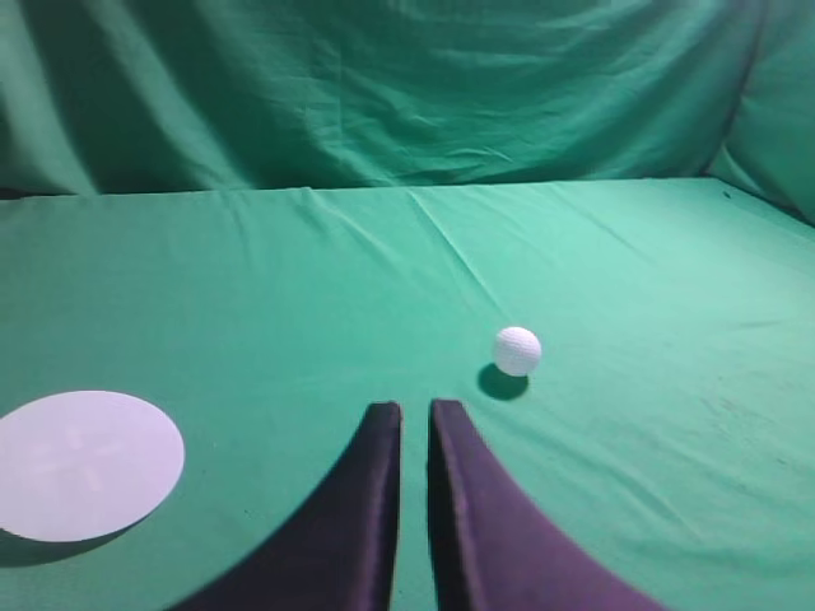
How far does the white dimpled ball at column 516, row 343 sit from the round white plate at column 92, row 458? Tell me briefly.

Approximately 30.6 cm.

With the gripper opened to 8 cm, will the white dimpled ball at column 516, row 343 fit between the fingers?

Yes.

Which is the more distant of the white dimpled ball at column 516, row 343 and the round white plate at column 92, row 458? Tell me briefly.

That's the white dimpled ball.

